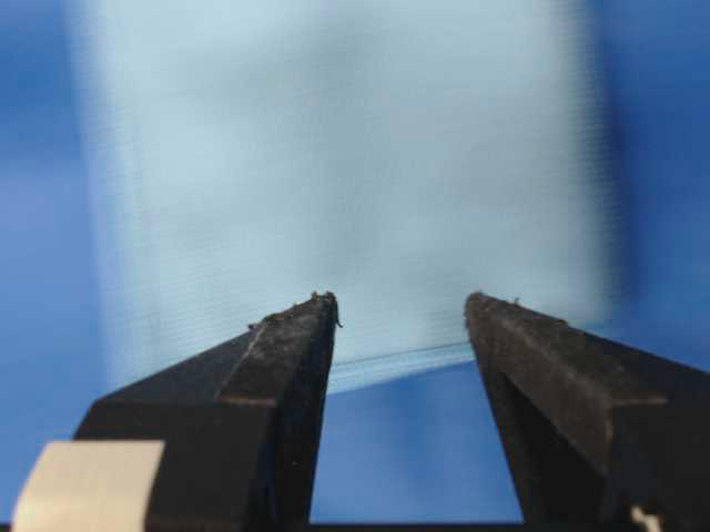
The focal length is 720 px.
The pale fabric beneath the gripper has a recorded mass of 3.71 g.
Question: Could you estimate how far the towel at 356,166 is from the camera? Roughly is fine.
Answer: 20 centimetres

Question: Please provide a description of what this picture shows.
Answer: Two black gripper fingers are positioned above a blurred, pale blue-green piece of fabric that lies on a blue surface.

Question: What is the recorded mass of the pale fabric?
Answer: 3.71 g

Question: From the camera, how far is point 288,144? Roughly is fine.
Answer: 20 centimetres

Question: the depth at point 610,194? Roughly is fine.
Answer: 18 centimetres

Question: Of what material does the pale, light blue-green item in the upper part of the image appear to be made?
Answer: Woven fabric

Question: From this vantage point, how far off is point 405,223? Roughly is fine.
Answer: 19 centimetres

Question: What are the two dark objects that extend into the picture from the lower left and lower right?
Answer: Gripper fingers

